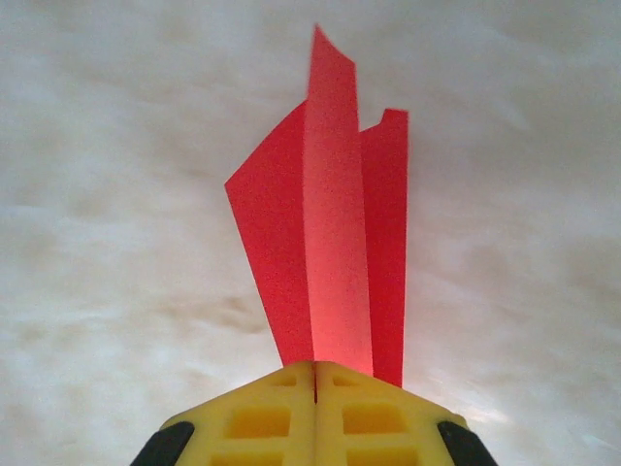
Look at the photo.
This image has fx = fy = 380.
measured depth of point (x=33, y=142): 0.212 m
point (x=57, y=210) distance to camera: 0.214 m
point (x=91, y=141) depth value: 0.205 m
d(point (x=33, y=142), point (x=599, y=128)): 0.282 m
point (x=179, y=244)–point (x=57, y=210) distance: 0.077 m
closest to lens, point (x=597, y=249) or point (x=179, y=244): point (x=597, y=249)
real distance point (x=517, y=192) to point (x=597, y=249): 0.041 m
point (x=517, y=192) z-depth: 0.166 m
